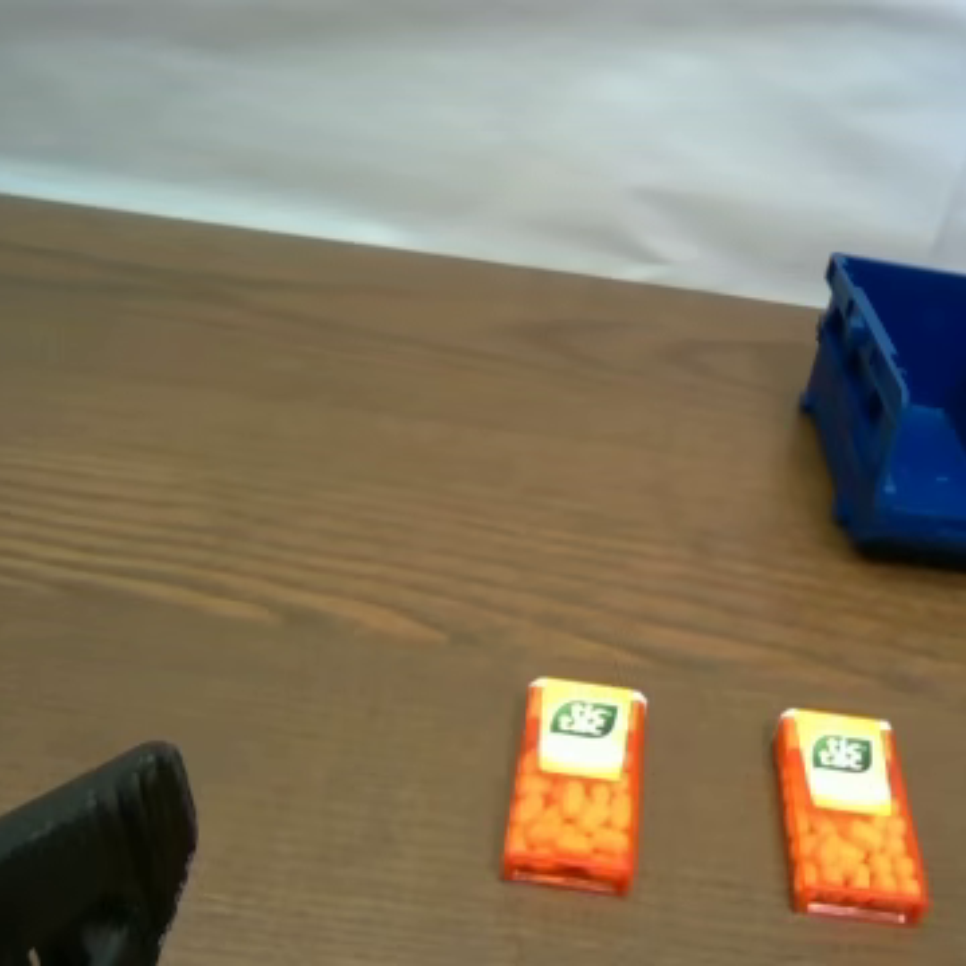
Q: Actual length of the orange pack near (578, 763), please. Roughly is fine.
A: Roughly 6 centimeters.
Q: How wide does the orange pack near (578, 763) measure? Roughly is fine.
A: 4 centimeters
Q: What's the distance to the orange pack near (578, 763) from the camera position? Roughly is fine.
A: The depth is 26 centimeters.
